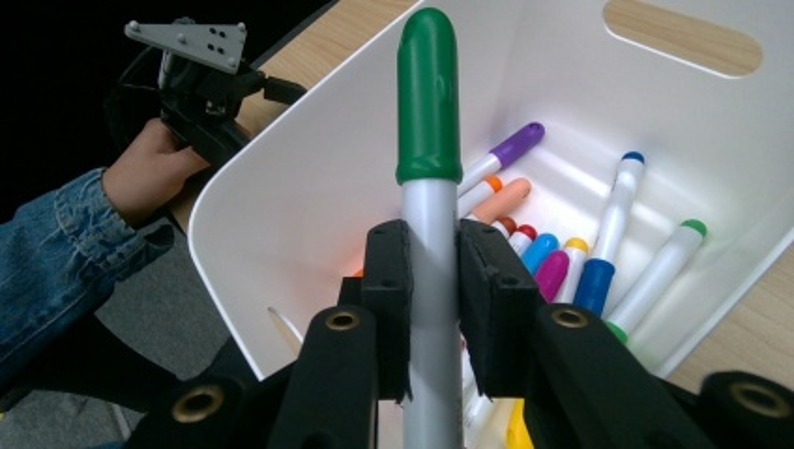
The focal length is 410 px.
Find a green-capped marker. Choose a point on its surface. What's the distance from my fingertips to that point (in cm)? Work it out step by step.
Where the fingertips would meet: at (428, 247), depth ≈ 11.2 cm
Green-capped marker: at (429, 92), depth ≈ 9.6 cm
Ahead = object depth − fingertip depth = 9.6 − 11.2 = -1.6 cm
Right of the fingertips ≈ -0.1 cm
Down from the fingertips ≈ -3.8 cm
Total distance = √(ahead² + right² + down²) = √((-1.6)² + (-0.1)² + (-3.8)²) = 4.1 cm
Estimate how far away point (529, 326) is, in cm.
7.2
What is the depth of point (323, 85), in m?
0.200
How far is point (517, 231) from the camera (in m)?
0.276
